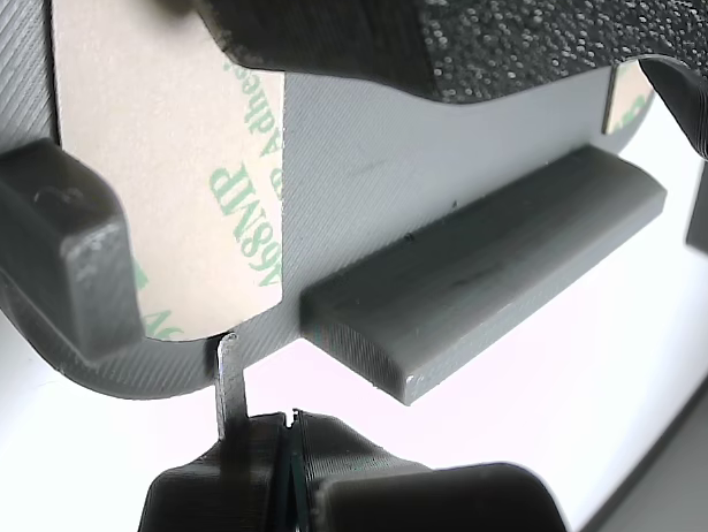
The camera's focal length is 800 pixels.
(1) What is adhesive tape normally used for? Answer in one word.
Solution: Sticking
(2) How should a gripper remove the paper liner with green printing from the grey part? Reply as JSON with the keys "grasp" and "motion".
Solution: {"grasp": "pinch a loosened edge or corner of the liner", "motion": "peel it back slowly at a low angle while the grey part is held still"}
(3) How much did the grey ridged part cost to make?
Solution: The photo can't show what it cost to make.
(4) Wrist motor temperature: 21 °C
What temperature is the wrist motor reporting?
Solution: 21 °C
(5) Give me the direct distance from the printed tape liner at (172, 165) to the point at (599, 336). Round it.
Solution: Approximately 36 cm.
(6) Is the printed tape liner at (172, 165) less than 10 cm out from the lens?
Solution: Yep.
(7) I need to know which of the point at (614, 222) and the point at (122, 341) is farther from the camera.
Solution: The point at (614, 222).
